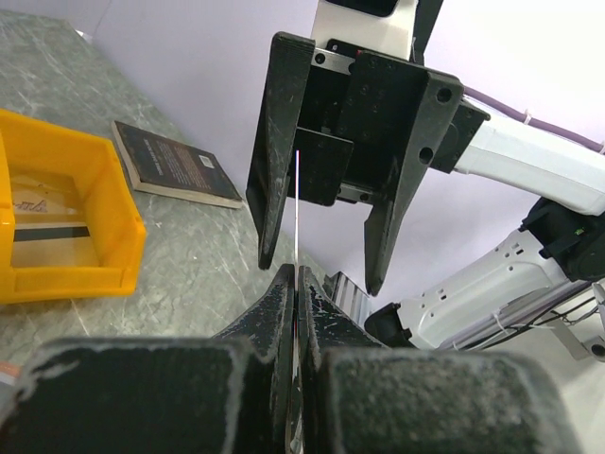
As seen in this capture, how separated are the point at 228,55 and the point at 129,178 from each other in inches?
12.94

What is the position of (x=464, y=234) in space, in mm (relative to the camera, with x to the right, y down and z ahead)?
(323, 9, 731)

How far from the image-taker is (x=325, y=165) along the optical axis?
0.220 meters

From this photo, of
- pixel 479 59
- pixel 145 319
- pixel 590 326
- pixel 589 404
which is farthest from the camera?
pixel 589 404

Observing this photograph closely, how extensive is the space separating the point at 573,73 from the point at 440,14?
0.752 ft

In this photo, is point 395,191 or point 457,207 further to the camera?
point 457,207

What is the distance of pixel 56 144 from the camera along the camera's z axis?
0.388 meters

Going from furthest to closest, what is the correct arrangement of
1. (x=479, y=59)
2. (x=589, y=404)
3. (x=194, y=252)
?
(x=589, y=404) → (x=479, y=59) → (x=194, y=252)

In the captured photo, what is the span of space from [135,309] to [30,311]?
3.84 inches

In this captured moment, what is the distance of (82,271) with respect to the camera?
33.4 centimetres

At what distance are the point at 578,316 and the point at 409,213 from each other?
0.408m

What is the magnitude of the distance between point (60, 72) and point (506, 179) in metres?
0.648

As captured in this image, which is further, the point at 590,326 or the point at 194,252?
the point at 590,326

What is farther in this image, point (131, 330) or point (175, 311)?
point (175, 311)

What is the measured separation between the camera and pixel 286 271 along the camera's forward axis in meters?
0.139

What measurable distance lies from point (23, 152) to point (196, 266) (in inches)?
9.24

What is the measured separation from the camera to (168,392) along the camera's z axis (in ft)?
0.104

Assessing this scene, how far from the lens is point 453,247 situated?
0.748 meters

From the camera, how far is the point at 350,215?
2.534 feet

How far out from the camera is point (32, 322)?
0.319 m

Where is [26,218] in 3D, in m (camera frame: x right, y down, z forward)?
(-0.272, -0.011, 0.363)

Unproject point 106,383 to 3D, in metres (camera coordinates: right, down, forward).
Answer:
(-0.017, 0.014, 0.032)

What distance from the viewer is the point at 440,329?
0.467m
